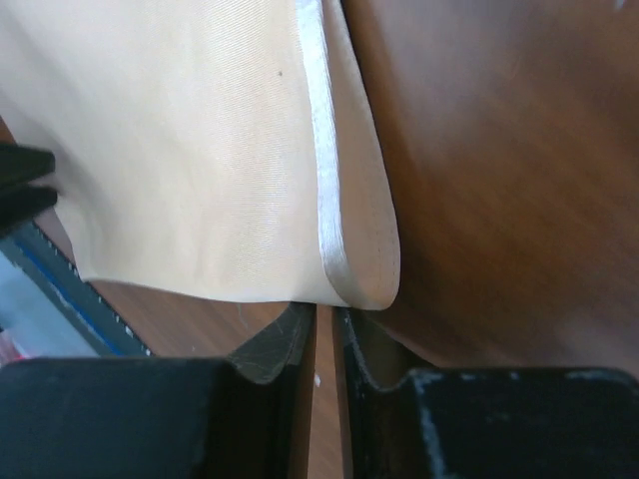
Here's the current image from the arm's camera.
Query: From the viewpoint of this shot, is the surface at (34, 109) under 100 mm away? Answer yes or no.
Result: no
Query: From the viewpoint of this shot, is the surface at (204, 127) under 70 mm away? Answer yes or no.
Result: no
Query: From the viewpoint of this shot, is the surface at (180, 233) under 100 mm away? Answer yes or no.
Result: no
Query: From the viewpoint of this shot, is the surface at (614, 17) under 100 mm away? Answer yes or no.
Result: yes
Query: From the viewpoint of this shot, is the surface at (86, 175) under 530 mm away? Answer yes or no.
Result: yes
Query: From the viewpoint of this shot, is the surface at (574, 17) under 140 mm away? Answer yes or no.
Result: yes
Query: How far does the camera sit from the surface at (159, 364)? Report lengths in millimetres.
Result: 36 mm
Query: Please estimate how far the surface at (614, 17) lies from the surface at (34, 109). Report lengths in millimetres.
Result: 264 mm
